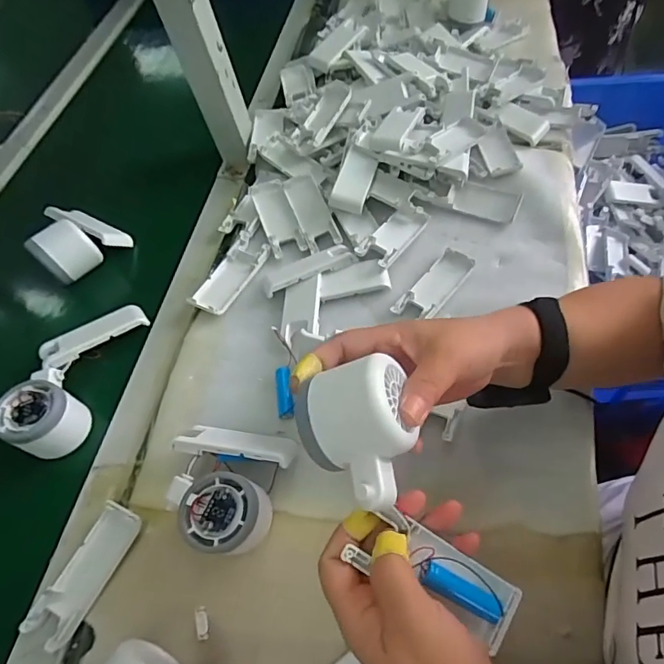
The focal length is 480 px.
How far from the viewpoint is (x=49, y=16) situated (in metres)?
1.024

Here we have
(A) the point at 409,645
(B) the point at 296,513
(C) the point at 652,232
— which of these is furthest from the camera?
(C) the point at 652,232

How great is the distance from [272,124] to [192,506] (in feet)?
1.635

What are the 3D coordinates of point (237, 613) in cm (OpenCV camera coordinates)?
(-7.1, 22.1, 37.5)

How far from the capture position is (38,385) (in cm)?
46.8

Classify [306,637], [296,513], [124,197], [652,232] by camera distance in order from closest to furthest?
[306,637]
[296,513]
[652,232]
[124,197]

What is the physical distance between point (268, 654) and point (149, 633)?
0.094 metres

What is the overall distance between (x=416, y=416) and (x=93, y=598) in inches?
12.18

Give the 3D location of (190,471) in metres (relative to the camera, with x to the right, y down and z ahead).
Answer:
(-0.114, 0.118, 0.413)

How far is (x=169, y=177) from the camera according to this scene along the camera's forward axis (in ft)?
2.567

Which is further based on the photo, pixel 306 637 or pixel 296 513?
pixel 296 513

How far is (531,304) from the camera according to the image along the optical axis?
13.62 inches

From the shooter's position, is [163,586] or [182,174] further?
[182,174]

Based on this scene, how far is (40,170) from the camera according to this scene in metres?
0.746

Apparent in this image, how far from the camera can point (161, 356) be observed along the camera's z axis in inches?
19.71

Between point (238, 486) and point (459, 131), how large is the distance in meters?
0.463

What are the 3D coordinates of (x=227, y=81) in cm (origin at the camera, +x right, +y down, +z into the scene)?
(-11.2, -28.2, 58.8)

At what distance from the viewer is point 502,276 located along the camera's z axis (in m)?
0.497

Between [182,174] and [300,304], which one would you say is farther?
[182,174]

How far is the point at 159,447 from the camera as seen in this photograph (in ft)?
1.485

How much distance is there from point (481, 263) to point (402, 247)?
0.088 meters

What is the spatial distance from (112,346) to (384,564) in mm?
400

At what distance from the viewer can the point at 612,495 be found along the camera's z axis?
43.5cm
